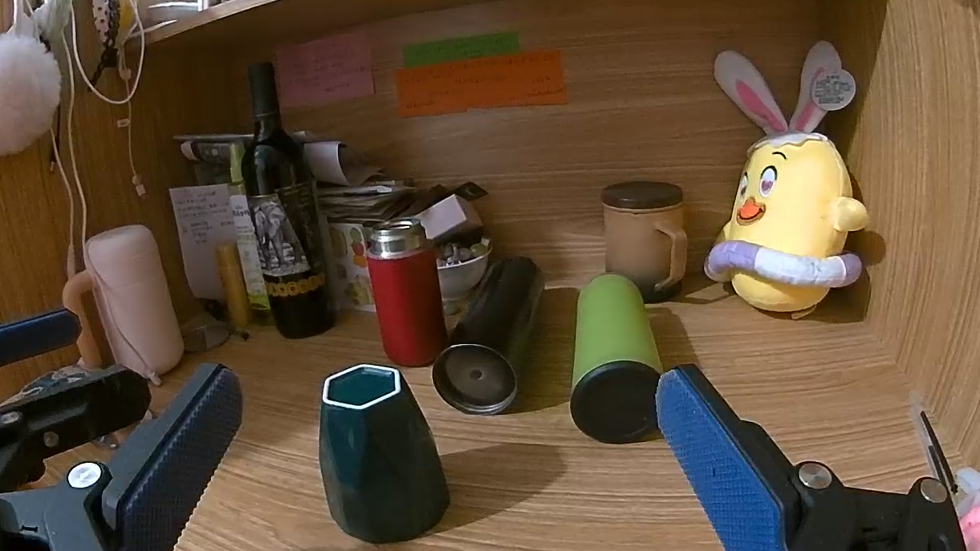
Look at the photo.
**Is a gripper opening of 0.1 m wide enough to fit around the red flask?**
yes

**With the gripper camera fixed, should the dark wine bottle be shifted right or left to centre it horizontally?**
right

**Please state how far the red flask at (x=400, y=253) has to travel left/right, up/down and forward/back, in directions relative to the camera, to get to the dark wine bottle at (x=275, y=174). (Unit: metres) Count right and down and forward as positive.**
-0.134, -0.076, +0.065

